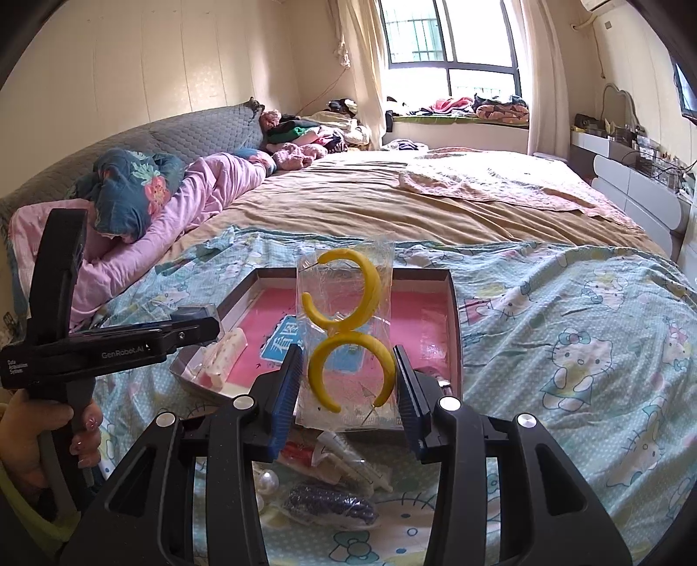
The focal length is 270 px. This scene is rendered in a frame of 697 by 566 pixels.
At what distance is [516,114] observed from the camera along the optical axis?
1.804m

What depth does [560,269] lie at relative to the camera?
333 mm

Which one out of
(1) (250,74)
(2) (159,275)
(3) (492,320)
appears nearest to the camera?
(3) (492,320)

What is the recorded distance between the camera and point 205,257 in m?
0.602

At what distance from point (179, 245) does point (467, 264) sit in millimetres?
819

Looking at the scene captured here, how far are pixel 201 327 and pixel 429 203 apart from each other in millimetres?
628

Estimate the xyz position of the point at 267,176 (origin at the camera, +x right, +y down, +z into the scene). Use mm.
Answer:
(-442, -620, 1381)

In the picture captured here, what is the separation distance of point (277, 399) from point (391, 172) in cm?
109.5

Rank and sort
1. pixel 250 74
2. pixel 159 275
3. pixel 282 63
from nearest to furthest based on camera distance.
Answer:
1. pixel 159 275
2. pixel 250 74
3. pixel 282 63

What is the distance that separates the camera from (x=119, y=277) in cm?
48.5

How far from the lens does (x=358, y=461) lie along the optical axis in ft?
0.545

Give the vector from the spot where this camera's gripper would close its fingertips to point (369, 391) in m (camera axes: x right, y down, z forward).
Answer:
(0.009, 0.008, -0.022)

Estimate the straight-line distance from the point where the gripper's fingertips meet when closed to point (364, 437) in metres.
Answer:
0.108

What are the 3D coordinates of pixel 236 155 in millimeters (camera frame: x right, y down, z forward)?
(-550, -658, 1150)

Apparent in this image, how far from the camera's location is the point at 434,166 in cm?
99.3

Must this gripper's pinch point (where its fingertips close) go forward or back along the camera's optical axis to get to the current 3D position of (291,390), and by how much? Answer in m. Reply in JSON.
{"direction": "back", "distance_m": 0.037}

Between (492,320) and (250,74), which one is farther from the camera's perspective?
(250,74)

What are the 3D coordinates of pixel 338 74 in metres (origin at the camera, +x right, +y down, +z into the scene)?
(-0.076, -2.230, 2.157)

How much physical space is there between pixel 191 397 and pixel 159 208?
2.064 ft

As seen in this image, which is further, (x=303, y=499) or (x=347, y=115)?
(x=347, y=115)

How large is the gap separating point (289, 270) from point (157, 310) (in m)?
0.294

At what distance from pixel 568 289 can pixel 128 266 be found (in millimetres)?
915

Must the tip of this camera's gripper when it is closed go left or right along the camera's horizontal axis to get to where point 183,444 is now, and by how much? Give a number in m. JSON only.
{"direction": "left", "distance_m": 0.049}

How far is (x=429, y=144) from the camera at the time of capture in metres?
2.379

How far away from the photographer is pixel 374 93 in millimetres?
2076

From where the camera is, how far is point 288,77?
225.5 centimetres

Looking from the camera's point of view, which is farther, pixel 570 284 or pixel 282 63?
pixel 282 63
